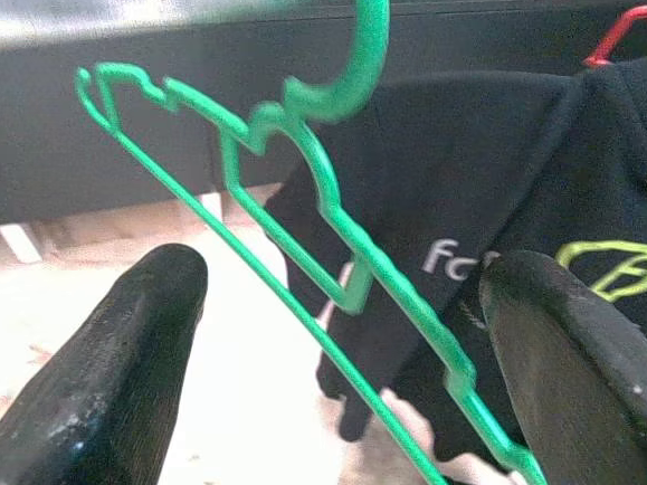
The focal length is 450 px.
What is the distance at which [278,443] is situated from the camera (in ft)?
2.461

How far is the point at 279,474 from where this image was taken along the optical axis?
0.721m

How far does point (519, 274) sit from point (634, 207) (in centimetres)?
18.6

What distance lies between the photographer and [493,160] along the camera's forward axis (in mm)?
254

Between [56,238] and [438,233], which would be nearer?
[438,233]

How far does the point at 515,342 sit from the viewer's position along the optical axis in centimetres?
8.7

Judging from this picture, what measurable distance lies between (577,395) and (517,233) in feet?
0.744

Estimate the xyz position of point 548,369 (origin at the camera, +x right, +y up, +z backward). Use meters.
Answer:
(0.038, -0.021, -0.075)

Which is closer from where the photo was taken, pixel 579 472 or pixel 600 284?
pixel 579 472

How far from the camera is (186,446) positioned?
0.727 metres

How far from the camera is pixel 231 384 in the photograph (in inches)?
31.55

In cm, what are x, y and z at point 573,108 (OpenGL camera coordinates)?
(11.9, 6.3, -21.7)

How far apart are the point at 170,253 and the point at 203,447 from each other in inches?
29.42

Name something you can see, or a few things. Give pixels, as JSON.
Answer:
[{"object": "green hanger", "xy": [322, 219]}]

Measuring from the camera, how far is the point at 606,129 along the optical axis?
21.3 centimetres

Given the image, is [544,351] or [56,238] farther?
[56,238]

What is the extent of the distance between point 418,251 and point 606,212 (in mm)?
118

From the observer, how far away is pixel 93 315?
68 millimetres
